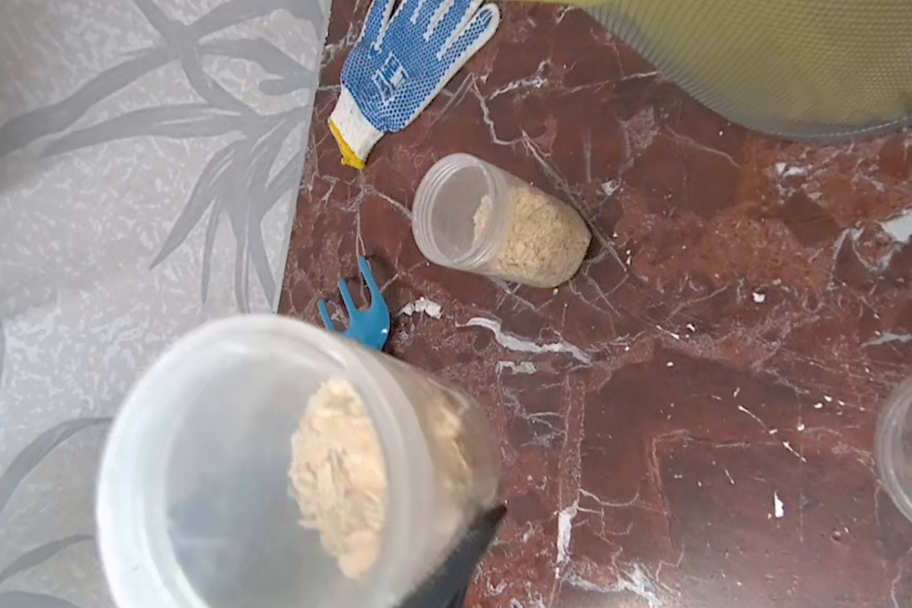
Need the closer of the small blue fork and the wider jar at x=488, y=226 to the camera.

the wider jar

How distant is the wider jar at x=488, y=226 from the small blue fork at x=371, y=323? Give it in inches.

approx. 9.1 inches

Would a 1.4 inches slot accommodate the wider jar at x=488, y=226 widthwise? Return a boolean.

false

